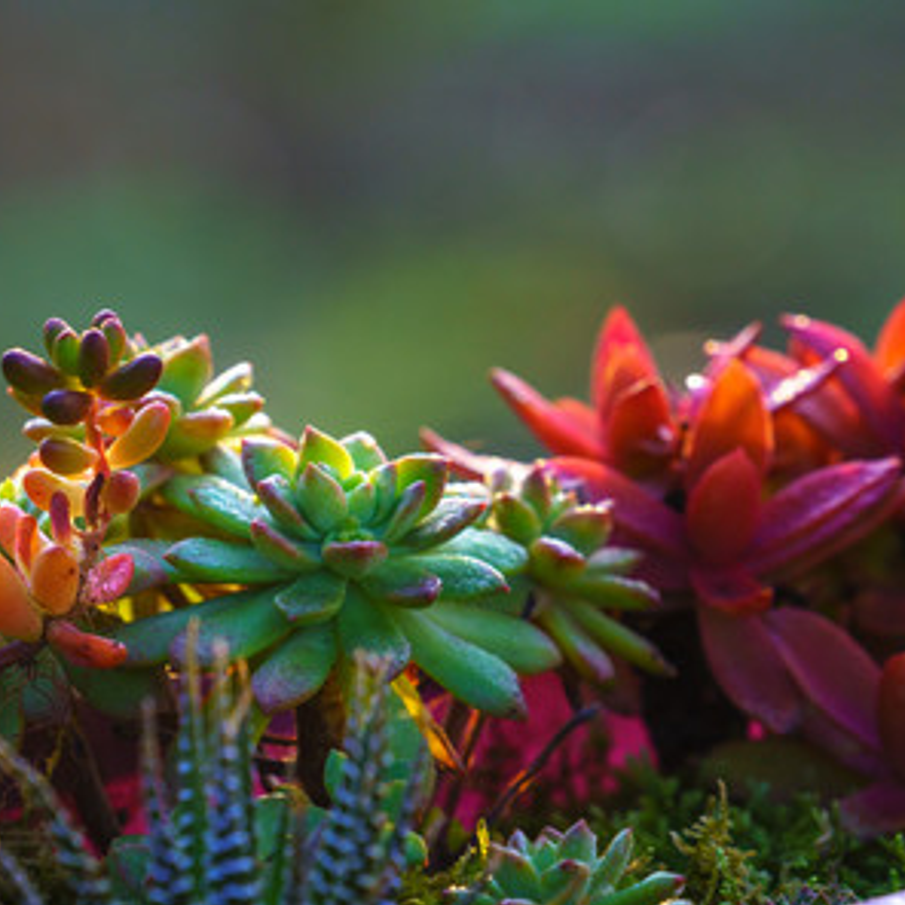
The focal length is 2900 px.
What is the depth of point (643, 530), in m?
0.50
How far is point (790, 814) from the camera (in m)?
0.49
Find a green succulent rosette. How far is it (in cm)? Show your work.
Location: (347, 573)
Edge pixels: (175, 542), (557, 649)
Span in the image = sqrt((557 - 175)**2 + (649 - 542)**2) = 397 px
Real span ~ 5.9 cm
Depth = focal length * real span / span in the image = 2900 * 5.9 / 397 = 43.1 cm
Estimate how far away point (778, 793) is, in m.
0.50
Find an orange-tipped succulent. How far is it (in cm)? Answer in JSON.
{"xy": [19, 591], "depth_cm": 42.1}
